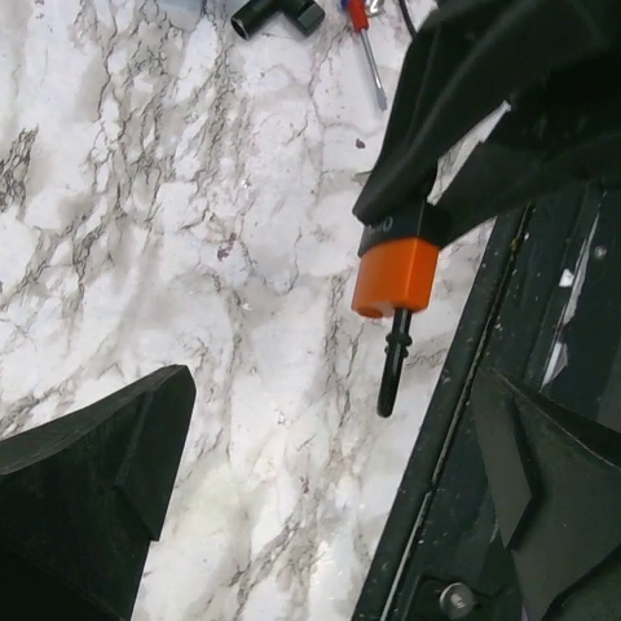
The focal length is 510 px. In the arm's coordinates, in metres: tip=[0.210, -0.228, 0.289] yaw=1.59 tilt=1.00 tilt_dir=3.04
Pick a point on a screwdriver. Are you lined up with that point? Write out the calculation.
Screwdriver: pixel (360, 22)
Where the gripper would land if lowered straight down: (286, 377)
Error right in the picture ≈ 0.057 m
Error up in the picture ≈ 0.302 m
Picture right, in the arm's axes = (cos(yaw), sin(yaw)) = (cos(1.59), sin(1.59)) = (-0.019, 1.000)
Picture up, in the arm's axes = (-sin(yaw), cos(yaw)) = (-1.000, -0.019)
Move = error right × picture right + error up × picture up = 0.057 × (-0.019, 1.000) + 0.302 × (-1.000, -0.019) = (-0.303, 0.051) m
Target = tip + move = (0.210, -0.228) + (-0.303, 0.051) = (-0.093, -0.177) m
Length of the move = √((-0.303)² + 0.051²) = 0.307 m
Lined up (within 0.02 m)? 0.307 ≥ 0.02, so no
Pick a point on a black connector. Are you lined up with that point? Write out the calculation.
Black connector: pixel (245, 26)
Where the gripper would land if lowered straight down: (286, 377)
Error right in the picture ≈ -0.039 m
Error up in the picture ≈ 0.285 m
Picture right, in the arm's axes = (cos(yaw), sin(yaw)) = (cos(1.59), sin(1.59)) = (-0.019, 1.000)
Picture up, in the arm's axes = (-sin(yaw), cos(yaw)) = (-1.000, -0.019)
Move = error right × picture right + error up × picture up = -0.039 × (-0.019, 1.000) + 0.285 × (-1.000, -0.019) = (-0.284, -0.044) m
Target = tip + move = (0.210, -0.228) + (-0.284, -0.044) = (-0.074, -0.272) m
Length of the move = √((-0.284)² + (-0.044)²) = 0.287 m
Lined up (within 0.02 m)? 0.287 ≥ 0.02, so no
